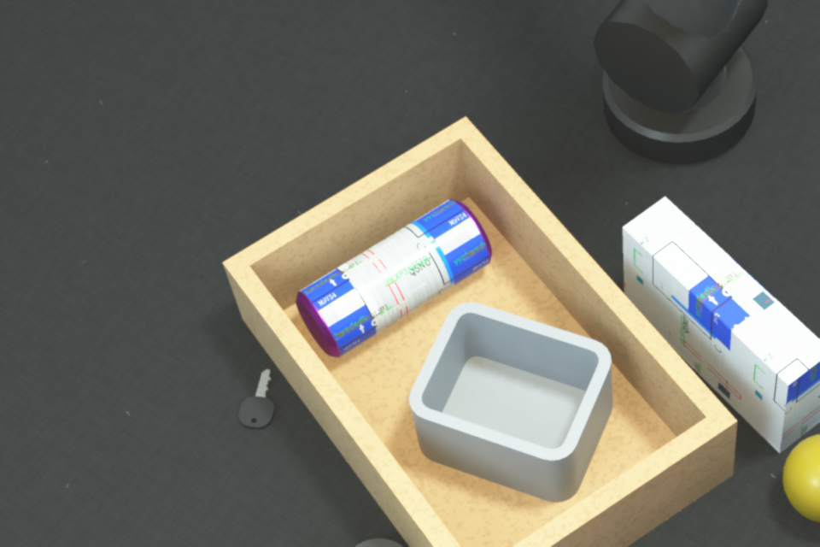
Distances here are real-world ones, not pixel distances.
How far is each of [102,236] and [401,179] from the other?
9.50 inches

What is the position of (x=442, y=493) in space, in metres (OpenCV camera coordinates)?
(0.021, 0.145, 1.241)

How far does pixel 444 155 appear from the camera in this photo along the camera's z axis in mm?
1309

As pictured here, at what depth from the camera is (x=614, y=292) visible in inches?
48.23

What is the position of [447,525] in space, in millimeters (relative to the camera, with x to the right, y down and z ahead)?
(24, 165, 1228)

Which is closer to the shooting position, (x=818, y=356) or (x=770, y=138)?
(x=818, y=356)

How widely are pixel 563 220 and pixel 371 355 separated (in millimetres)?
172

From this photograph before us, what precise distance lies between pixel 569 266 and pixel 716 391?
5.16 inches

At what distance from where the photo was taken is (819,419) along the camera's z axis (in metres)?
1.24

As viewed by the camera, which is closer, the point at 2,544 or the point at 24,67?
the point at 2,544

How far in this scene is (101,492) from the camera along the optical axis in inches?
50.08

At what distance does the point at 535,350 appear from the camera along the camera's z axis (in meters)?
1.25

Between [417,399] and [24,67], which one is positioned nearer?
[417,399]

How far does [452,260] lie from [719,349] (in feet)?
0.64

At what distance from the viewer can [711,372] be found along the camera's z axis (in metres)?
1.25

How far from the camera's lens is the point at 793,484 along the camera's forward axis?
1.18 meters

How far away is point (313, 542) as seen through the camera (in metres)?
1.24

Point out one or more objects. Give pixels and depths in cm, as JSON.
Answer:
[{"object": "bin", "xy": [513, 399], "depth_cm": 126.9}, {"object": "box", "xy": [723, 323], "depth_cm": 118.3}]
